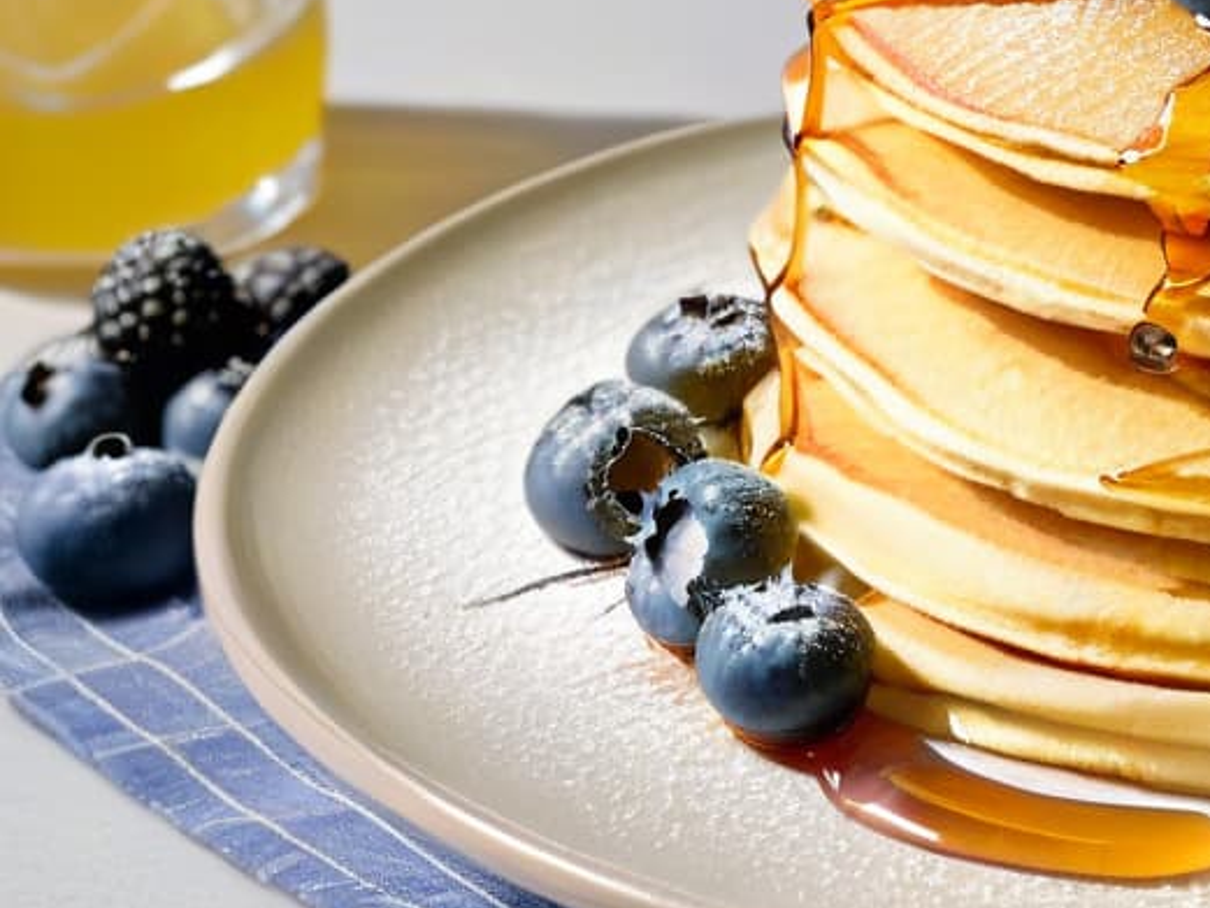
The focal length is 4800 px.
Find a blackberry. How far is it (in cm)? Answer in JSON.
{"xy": [168, 307], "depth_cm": 57.8}
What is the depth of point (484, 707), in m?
0.48
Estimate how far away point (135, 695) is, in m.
0.52
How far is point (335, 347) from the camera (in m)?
0.55
